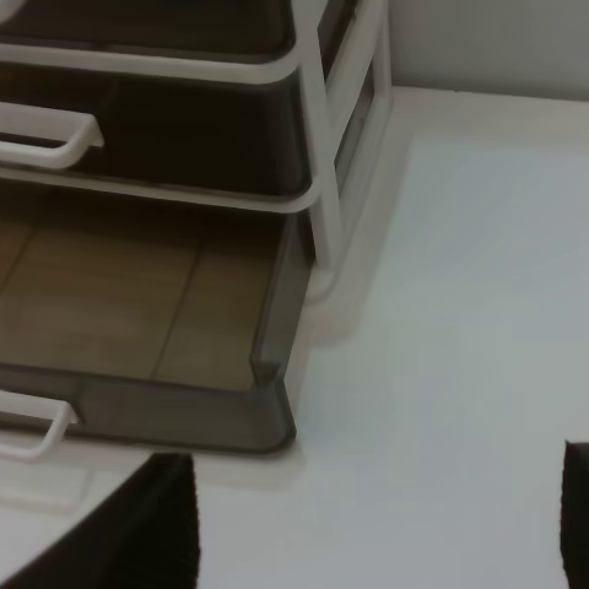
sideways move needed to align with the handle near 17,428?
Left: 194 mm.

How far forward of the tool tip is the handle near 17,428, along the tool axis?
Around 286 mm.

